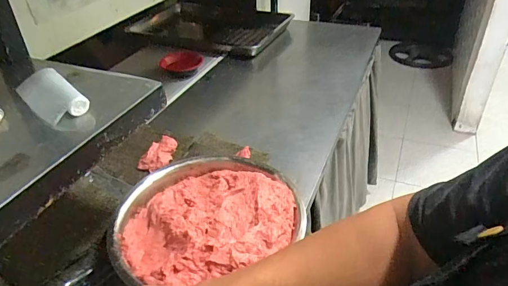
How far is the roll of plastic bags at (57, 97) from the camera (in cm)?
50.1
